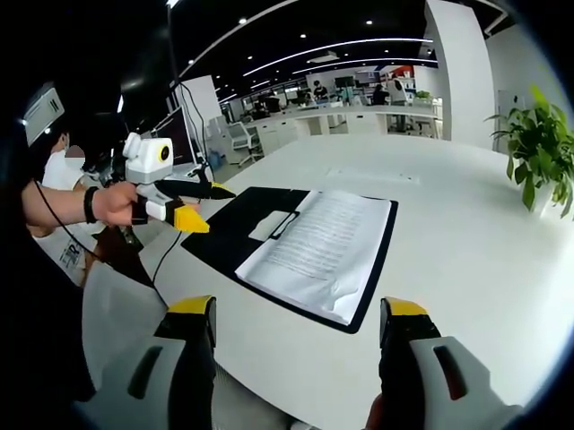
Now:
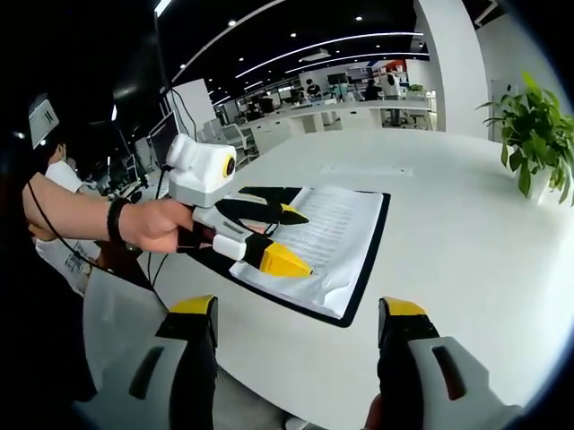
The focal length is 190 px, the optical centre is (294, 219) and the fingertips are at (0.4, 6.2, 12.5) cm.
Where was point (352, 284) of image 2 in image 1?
[361, 290]
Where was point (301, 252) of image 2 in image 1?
[309, 256]
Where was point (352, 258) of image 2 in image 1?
[360, 264]
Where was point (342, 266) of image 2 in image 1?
[350, 272]
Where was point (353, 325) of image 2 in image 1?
[360, 331]
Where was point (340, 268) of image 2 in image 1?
[349, 273]
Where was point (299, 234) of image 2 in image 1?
[307, 238]
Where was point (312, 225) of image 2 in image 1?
[320, 229]
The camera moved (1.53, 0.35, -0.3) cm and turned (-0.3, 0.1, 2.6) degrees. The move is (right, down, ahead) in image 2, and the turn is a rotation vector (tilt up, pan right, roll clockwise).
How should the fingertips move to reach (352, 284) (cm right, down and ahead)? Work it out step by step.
In image 1: (361, 290)
Lens distortion: too large to triangulate
Depth by eye ~ 24.6 cm
Right of the camera ~ 8.2 cm
Down from the camera ~ 9.2 cm
Offset = (right, down, depth) - fingertips = (8.2, 9.2, 24.6) - (0.4, 6.2, 12.5) = (7.8, 3.0, 12.1) cm
Would the fingertips close on that exact spot? no
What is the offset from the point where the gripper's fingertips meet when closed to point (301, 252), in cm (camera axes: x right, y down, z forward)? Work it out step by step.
In image 1: (309, 256)
Lens distortion: small
With the camera's turn undone = (309, 256) rotated by (0.3, -0.1, -2.6) degrees = (310, 254)
Shift in x = 310 - 301 = 9 px, too small to triangulate
Depth by eye ~ 31.7 cm
Right of the camera = (x - centre x) * depth / focal length = (301 - 294) * 31.7 / 190 = 1.2 cm
Down from the camera = (y - centre y) * depth / focal length = (252 - 219) * 31.7 / 190 = 5.5 cm
Offset = (right, down, depth) - fingertips = (1.2, 5.5, 31.7) - (0.4, 6.2, 12.5) = (0.8, -0.7, 19.2) cm
Would the fingertips close on that exact spot? no
